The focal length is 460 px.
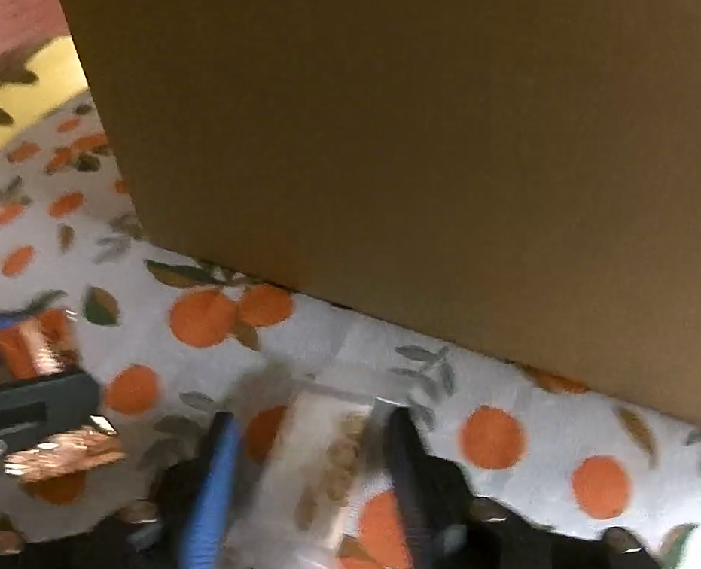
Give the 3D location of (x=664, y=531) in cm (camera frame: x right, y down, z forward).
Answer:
(9.6, 7.1, 10.0)

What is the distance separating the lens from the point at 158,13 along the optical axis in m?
0.090

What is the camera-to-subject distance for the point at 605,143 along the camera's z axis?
0.246 feet

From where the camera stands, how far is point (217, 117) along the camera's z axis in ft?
0.362

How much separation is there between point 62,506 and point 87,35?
0.138m

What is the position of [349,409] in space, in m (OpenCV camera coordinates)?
(0.000, 0.033, 0.120)

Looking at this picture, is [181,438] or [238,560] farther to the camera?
[181,438]

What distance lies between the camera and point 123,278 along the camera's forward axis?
167 millimetres

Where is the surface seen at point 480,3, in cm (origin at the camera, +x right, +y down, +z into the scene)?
(2.3, -4.7, 6.6)

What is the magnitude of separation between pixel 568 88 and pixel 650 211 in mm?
32

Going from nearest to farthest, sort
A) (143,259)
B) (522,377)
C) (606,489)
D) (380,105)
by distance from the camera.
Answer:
(380,105) → (606,489) → (522,377) → (143,259)

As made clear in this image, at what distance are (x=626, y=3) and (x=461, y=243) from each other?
69mm

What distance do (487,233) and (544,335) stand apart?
0.128 feet

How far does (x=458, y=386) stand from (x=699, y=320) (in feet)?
0.243

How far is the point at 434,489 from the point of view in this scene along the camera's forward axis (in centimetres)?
8.4

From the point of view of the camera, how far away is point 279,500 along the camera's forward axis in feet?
0.346

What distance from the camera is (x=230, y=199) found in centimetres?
13.5

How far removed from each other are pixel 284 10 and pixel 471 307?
0.090 m

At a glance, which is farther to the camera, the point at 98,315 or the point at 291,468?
the point at 98,315

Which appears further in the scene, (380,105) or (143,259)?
(143,259)

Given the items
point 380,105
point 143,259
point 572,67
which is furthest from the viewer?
point 143,259

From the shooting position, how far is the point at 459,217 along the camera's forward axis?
0.345 feet

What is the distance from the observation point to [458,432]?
0.413ft
